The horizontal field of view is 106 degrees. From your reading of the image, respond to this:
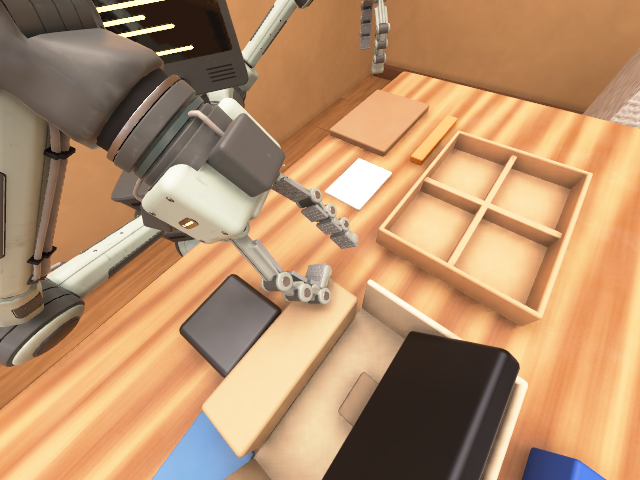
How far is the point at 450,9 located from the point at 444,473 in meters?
2.507

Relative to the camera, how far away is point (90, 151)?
1.015 metres

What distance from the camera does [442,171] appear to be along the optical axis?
15.00 inches

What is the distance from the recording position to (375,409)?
18.4cm

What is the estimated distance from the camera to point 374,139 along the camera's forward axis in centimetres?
42.5

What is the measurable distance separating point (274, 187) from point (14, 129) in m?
0.148

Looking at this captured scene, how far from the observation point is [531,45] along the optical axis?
1.578 m

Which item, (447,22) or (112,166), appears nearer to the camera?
(112,166)

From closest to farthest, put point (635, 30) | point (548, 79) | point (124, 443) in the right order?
point (124, 443) < point (635, 30) < point (548, 79)

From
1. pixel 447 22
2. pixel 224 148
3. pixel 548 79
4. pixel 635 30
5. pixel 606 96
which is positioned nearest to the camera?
pixel 224 148

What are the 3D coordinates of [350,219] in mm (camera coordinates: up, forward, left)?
(30, 352, -45)

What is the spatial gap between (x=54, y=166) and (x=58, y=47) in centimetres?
9.2

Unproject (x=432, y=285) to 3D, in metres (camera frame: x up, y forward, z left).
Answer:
(-0.055, 0.290, -0.135)

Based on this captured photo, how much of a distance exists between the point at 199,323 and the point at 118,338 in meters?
0.115

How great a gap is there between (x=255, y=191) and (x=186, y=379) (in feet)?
0.761

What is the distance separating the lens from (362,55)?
6.855ft

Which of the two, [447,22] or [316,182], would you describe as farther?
[447,22]

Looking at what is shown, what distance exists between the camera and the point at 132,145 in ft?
0.398

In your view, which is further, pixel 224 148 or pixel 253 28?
pixel 253 28

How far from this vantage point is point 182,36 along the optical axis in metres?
0.419

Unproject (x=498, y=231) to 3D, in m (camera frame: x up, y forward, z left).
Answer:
(0.011, 0.315, -0.233)

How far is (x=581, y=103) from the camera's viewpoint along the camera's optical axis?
5.297 feet

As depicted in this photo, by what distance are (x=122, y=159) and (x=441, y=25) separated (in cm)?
249.0
